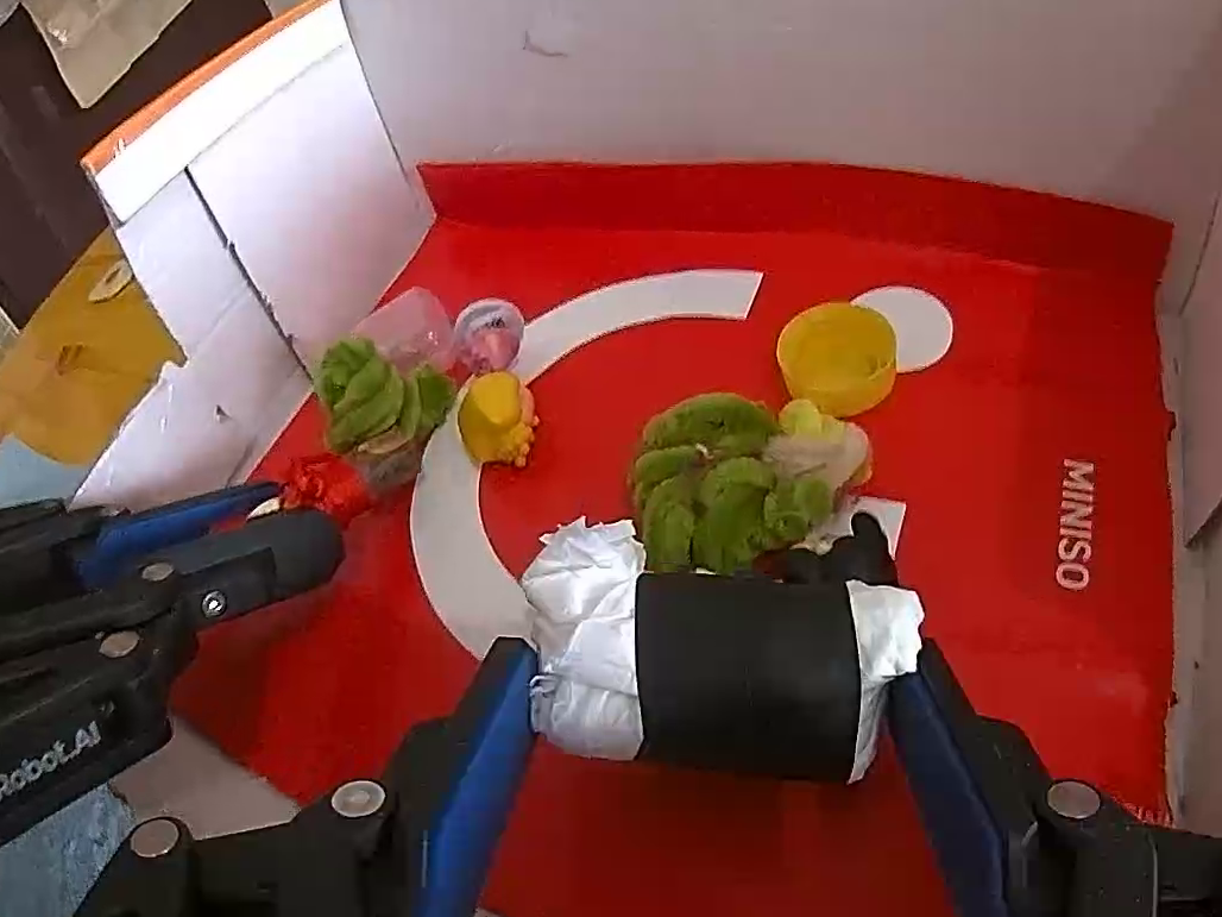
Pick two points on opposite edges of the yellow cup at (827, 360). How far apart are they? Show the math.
Actual size ~ 3.0 cm
Edges: (778, 360), (896, 360)
Apparent size = 896 - 778 = 118 px
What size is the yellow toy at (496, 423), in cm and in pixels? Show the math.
Actual size ~ 2.3 cm
Edges: (494, 461), (500, 370)
Apparent size = sqrt((500 - 494)**2 + (461 - 370)**2) = 91 px
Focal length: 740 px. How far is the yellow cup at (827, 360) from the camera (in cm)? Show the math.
Depth = focal length * actual size / apparent size = 740 * 3.0 / 118 = 18.8 cm
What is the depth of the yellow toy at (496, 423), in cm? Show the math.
Depth = focal length * actual size / apparent size = 740 * 2.3 / 91 = 18.7 cm
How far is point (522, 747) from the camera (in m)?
0.101
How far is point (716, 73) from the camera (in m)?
0.190
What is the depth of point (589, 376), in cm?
20.4
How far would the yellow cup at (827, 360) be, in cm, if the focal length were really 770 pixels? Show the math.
Depth = focal length * actual size / apparent size = 770 * 3.0 / 118 = 19.6 cm
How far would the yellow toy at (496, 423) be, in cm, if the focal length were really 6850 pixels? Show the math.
Depth = focal length * actual size / apparent size = 6850 * 2.3 / 91 = 173.1 cm
